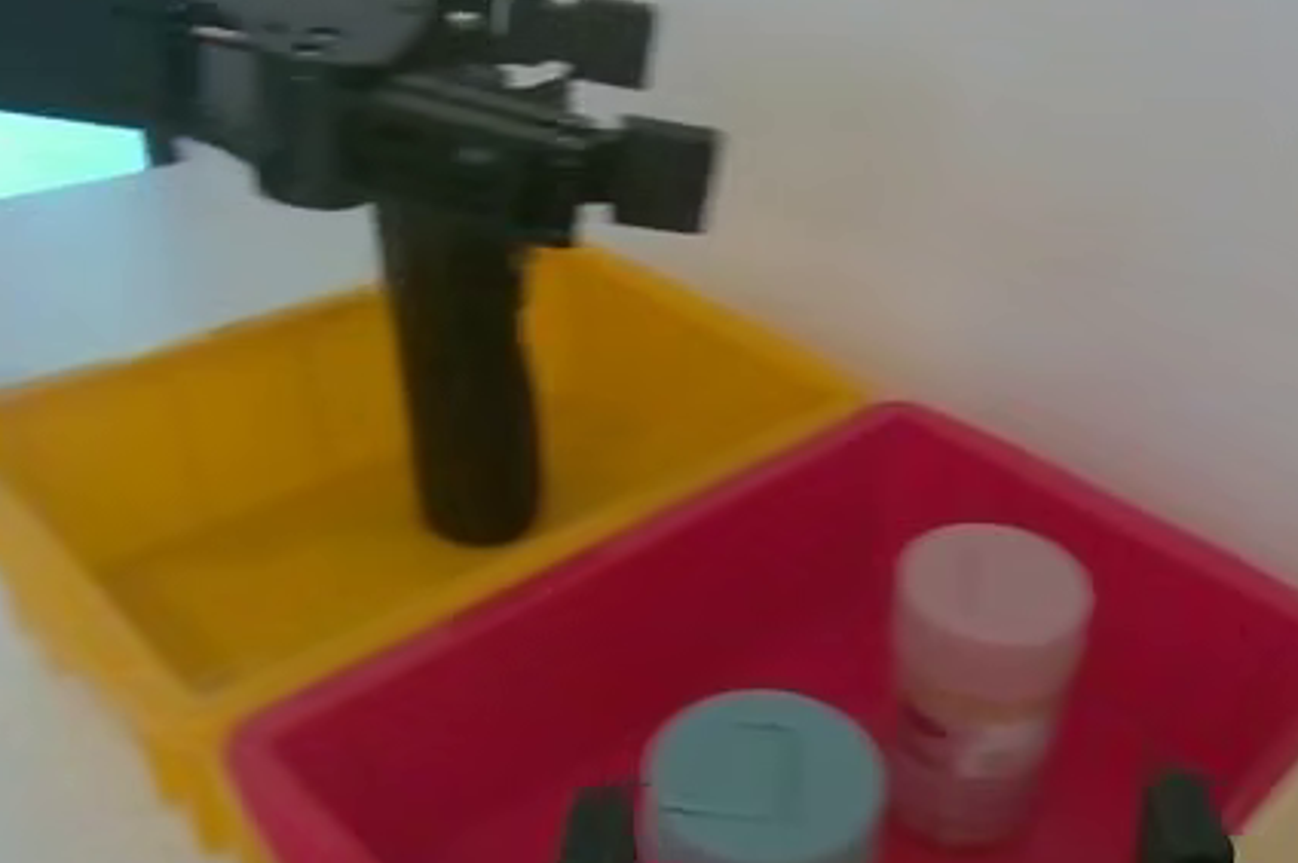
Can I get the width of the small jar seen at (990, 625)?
4.3 centimeters.
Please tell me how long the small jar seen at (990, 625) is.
8.8 centimeters.
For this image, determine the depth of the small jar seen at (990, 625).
29.8 centimeters.
